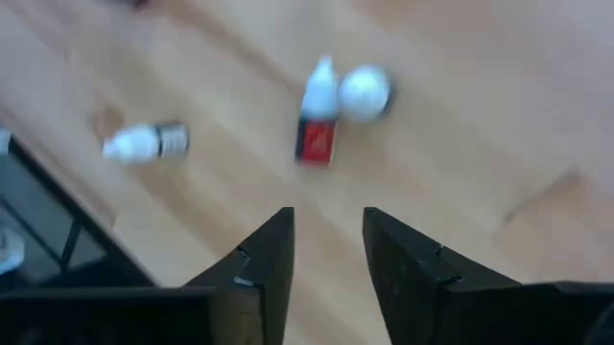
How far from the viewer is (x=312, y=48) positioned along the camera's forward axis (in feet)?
0.500

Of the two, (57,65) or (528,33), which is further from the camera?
(57,65)

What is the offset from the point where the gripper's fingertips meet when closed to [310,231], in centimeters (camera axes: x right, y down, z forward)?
(-0.7, 1.5, 6.8)

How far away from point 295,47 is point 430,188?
95mm

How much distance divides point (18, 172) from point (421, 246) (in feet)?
1.141

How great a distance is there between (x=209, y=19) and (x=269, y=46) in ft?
0.129

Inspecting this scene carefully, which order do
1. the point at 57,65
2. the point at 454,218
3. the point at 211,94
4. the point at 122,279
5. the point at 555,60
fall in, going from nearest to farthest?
the point at 555,60 < the point at 454,218 < the point at 211,94 < the point at 57,65 < the point at 122,279

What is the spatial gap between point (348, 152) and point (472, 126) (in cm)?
5.7

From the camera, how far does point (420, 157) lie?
0.146m

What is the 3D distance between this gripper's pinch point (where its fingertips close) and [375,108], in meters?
0.052

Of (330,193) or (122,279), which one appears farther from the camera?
(122,279)

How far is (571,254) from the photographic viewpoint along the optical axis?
13.3 cm

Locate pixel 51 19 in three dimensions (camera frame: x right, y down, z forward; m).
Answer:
(-0.177, -0.106, 0.216)

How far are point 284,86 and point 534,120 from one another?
113 millimetres

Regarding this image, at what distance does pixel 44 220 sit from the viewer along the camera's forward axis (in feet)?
0.919

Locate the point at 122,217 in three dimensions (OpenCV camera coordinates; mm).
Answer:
(-139, 34, 236)

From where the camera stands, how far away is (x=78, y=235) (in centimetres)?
26.4

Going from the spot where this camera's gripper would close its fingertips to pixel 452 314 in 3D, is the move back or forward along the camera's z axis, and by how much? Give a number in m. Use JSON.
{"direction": "back", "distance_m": 0.053}

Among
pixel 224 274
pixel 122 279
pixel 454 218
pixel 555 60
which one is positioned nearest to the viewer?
pixel 224 274

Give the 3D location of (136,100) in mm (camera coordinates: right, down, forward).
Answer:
(-110, -47, 203)

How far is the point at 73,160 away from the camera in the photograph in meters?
0.242

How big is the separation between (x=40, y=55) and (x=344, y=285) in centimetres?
26.9

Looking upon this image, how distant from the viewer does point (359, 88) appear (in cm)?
12.0

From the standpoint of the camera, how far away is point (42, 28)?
0.725 ft

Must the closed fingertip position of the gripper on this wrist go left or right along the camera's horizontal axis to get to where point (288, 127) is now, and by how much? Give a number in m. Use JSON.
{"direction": "left", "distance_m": 0.019}

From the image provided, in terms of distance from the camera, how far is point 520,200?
13.5 centimetres
